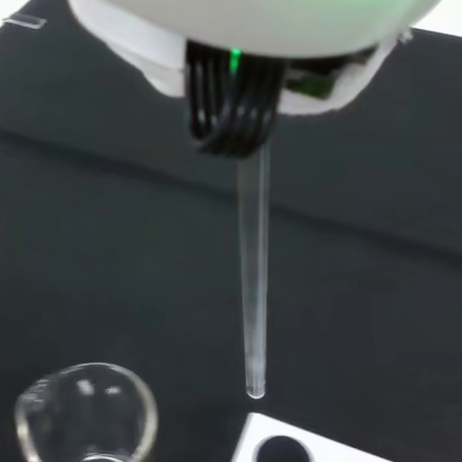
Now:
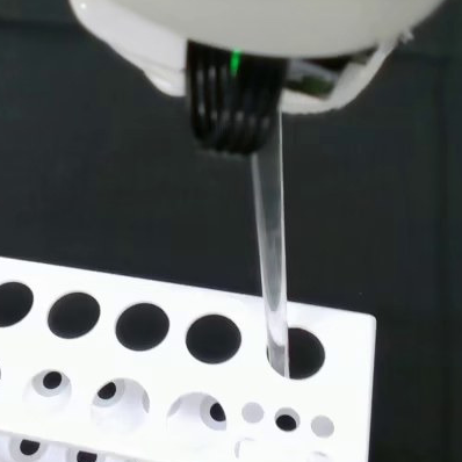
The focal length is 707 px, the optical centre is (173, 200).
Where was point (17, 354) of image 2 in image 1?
out of view
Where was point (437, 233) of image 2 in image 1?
out of view
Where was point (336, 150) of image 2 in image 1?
out of view
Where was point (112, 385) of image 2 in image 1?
out of view
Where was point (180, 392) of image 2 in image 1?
out of view
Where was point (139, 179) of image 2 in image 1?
[429, 382]
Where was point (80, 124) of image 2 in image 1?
[367, 317]
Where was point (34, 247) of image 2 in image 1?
[339, 431]
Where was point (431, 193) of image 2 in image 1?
out of view
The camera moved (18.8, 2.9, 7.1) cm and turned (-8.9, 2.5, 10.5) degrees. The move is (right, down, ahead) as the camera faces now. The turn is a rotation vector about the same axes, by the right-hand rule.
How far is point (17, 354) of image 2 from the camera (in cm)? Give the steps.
Same point in image 1: out of view, so can't triangulate
Estimated depth ≈ 28.1 cm
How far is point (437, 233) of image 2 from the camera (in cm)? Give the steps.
Same point in image 1: out of view, so can't triangulate
Estimated depth ≈ 39.8 cm
